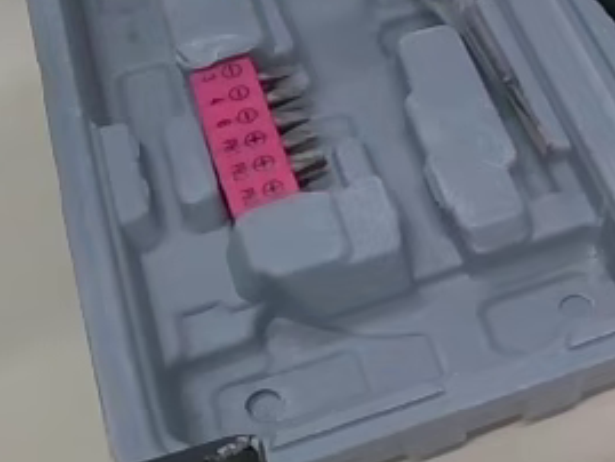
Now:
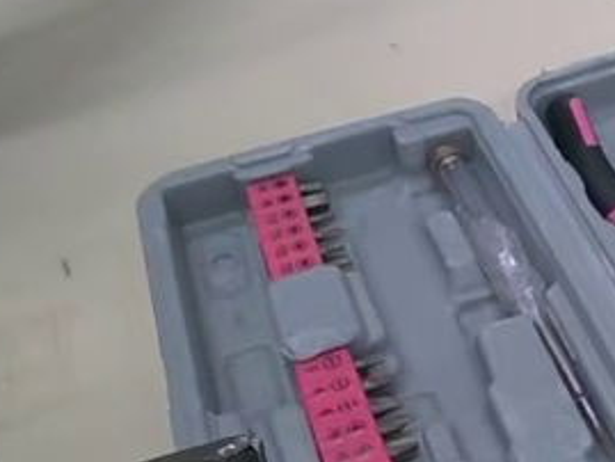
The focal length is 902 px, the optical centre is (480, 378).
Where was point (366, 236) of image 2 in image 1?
out of view
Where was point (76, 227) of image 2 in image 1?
out of view
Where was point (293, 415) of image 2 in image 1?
[187, 127]
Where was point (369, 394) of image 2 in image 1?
[272, 106]
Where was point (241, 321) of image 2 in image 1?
[133, 33]
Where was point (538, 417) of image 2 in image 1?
[459, 130]
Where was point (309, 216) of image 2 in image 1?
out of view
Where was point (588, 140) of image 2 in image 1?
out of view
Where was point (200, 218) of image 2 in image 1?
out of view
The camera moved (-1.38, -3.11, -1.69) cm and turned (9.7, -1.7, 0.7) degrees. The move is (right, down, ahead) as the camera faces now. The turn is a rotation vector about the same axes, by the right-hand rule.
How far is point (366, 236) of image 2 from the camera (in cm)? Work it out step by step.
In image 1: out of view, so can't triangulate
Depth ≈ 28.2 cm
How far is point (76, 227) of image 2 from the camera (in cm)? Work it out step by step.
In image 1: out of view, so can't triangulate
Depth ≈ 30.8 cm
